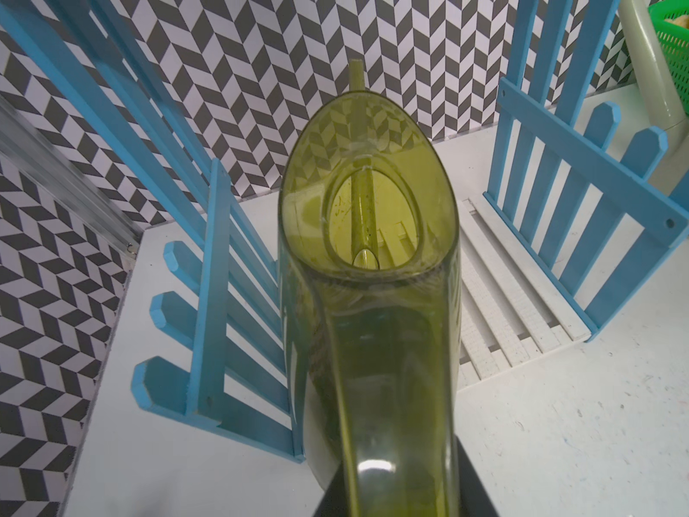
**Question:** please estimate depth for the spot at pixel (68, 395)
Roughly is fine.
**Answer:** Looking through the camera, the spot at pixel (68, 395) is about 37 cm away.

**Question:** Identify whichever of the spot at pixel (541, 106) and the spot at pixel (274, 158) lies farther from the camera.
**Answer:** Between the spot at pixel (541, 106) and the spot at pixel (274, 158), the one lying at greater depth is the spot at pixel (274, 158).

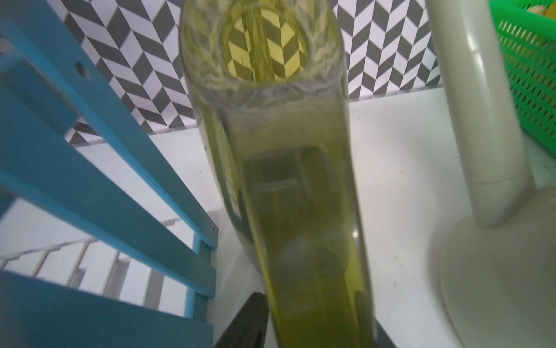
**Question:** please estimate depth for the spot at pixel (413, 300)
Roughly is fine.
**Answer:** Looking through the camera, the spot at pixel (413, 300) is about 15 cm away.

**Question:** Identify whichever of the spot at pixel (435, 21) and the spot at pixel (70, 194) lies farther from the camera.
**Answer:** Between the spot at pixel (435, 21) and the spot at pixel (70, 194), the one lying at greater depth is the spot at pixel (435, 21).

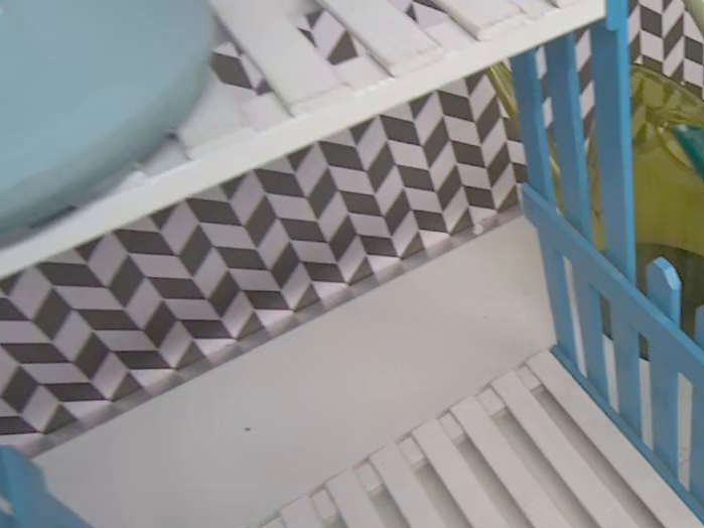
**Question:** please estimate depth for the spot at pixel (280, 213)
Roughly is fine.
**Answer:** Looking through the camera, the spot at pixel (280, 213) is about 59 cm away.

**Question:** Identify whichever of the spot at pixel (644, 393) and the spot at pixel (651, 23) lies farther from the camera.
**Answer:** Between the spot at pixel (644, 393) and the spot at pixel (651, 23), the one lying at greater depth is the spot at pixel (651, 23).

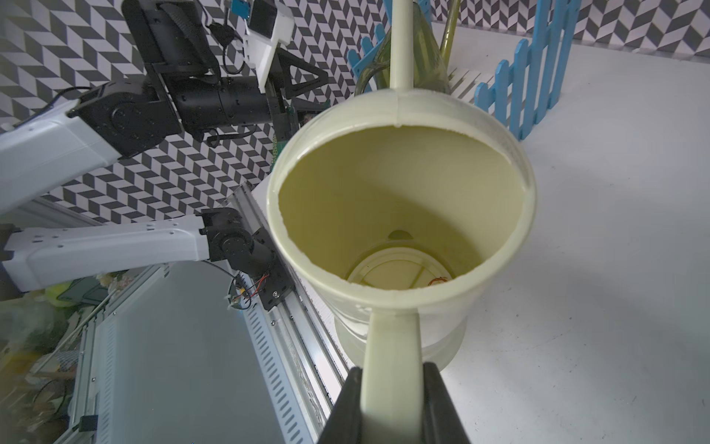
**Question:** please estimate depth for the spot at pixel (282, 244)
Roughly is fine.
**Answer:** Looking through the camera, the spot at pixel (282, 244) is about 9 cm away.

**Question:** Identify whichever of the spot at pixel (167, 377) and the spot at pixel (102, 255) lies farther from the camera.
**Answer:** Between the spot at pixel (167, 377) and the spot at pixel (102, 255), the one lying at greater depth is the spot at pixel (167, 377).

